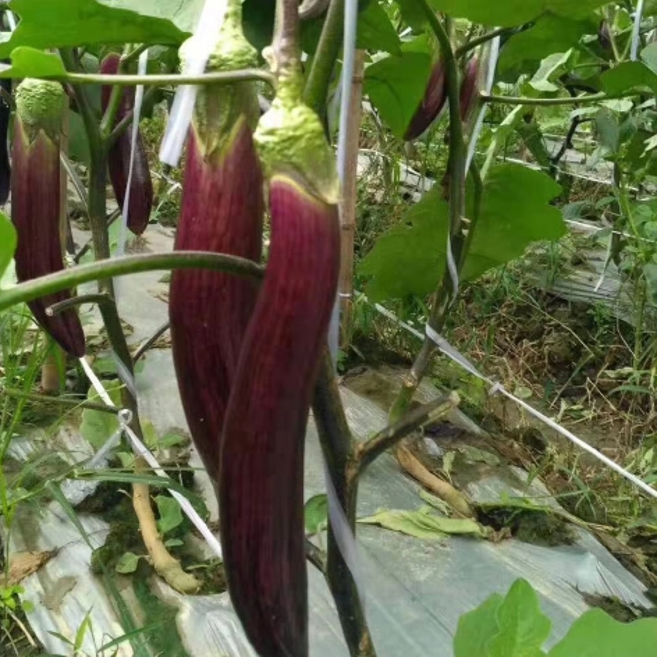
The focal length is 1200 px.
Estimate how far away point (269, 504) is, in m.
0.562
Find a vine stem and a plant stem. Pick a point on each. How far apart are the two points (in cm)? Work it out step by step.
Vine stem: at (164, 78), depth ≈ 58.8 cm
Plant stem: at (348, 501), depth ≈ 72.9 cm
Gap across the image ≈ 25.2 cm
Depth gap = 72.9 − 58.8 = 14.1 cm
Straight-line distance = √(gap across the image² + depth gap²) = √(25.2² + 14.1²) = 28.9 cm
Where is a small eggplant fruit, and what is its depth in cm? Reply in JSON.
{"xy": [216, 230], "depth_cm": 59.9}
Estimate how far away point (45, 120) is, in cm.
91.0
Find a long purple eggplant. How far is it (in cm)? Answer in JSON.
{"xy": [281, 384], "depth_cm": 54.5}
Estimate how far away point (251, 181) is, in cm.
60.7
